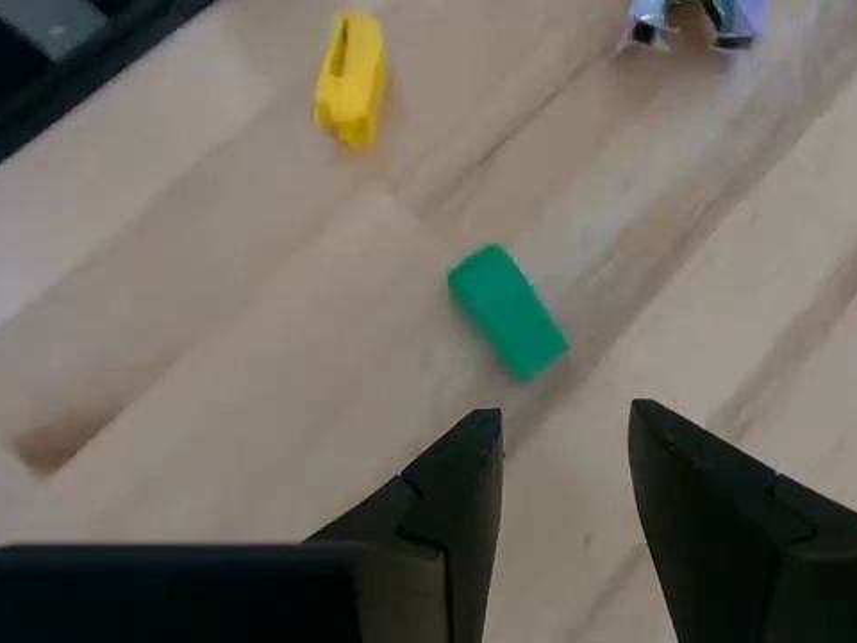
Straight-line distance, the green block at <491, 292> to the small yellow clip-like block at <352, 81>? Measure in cm. A rough figure will do.
Answer: 8 cm.
How big is the green block at <491, 292> along its longest side? Measure in cm. A rough figure will do.
Answer: 4 cm.
Can you estimate how wide the green block at <491, 292> actually is? Measure in cm. A rough figure will do.
Answer: 2 cm.
Camera-to-small yellow clip-like block at <352, 81> range? Measure in cm. A rough figure will do.
Answer: 18 cm.
